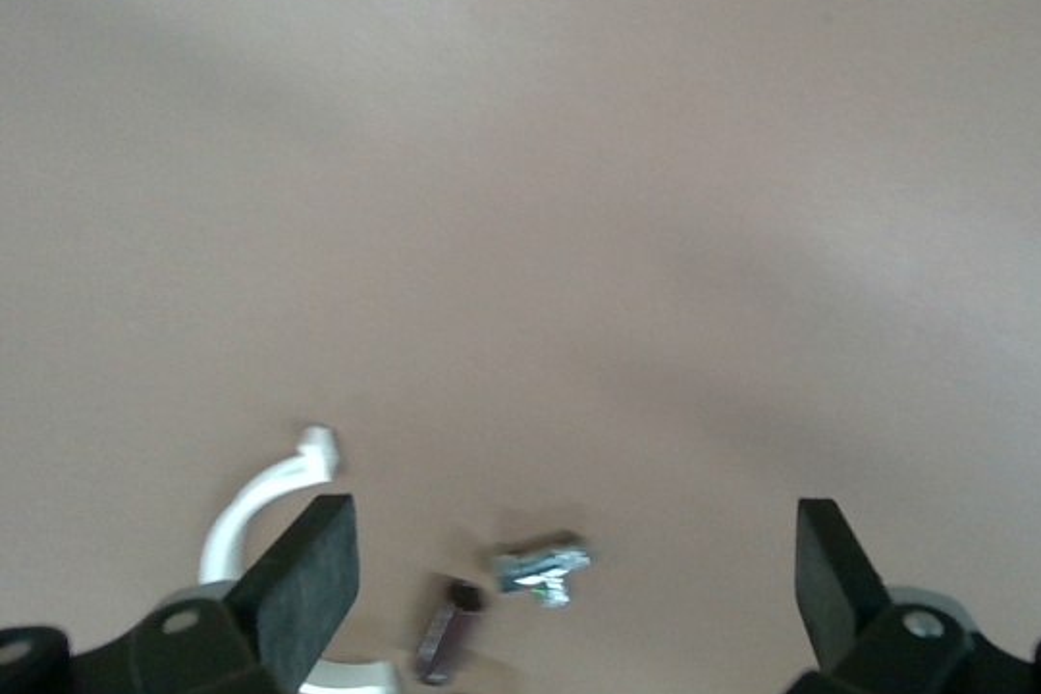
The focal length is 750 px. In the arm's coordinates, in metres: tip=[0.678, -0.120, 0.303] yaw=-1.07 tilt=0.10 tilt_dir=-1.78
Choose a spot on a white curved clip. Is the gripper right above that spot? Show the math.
White curved clip: at (332, 681)
Going straight down, the gripper lands at: (569, 282)
Offset right in the picture: about -0.164 m
Offset up in the picture: about -0.262 m
Picture right, in the arm's axes = (cos(yaw), sin(yaw)) = (cos(-1.07), sin(-1.07)) = (0.480, -0.877)
Picture up, in the arm's axes = (-sin(yaw), cos(yaw)) = (0.877, 0.480)
Move = offset right * picture right + offset up * picture up = -0.164 * (0.480, -0.877) + (-0.262) * (0.877, 0.480) = (-0.308, 0.018) m
New position = tip + move = (0.678, -0.120) + (-0.308, 0.018) = (0.370, -0.102) m
Distance to move = sqrt((-0.308)^2 + 0.018^2) = 0.309 m
Lined up (within 0.02 m)? 0.309 >= 0.02, so no
